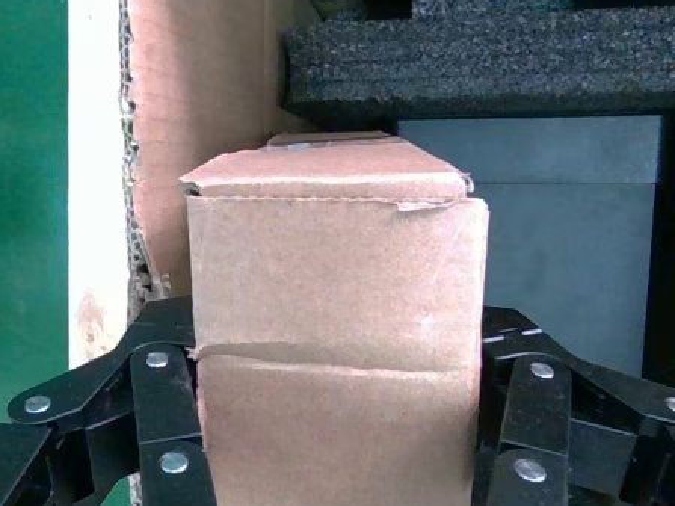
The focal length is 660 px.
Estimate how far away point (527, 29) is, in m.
0.299
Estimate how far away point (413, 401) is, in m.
0.131
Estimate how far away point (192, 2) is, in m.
0.238
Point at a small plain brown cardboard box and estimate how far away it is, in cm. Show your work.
Pixel: (335, 227)
Endpoints: (197, 352), (479, 354)
Span in pixels = √((479 − 197)² + (354 − 352)²) = 282 px
Physical span ≈ 5.6 cm
Depth = focal length × physical span ÷ span in pixels = 660 × 5.6 ÷ 282 = 13.1 cm
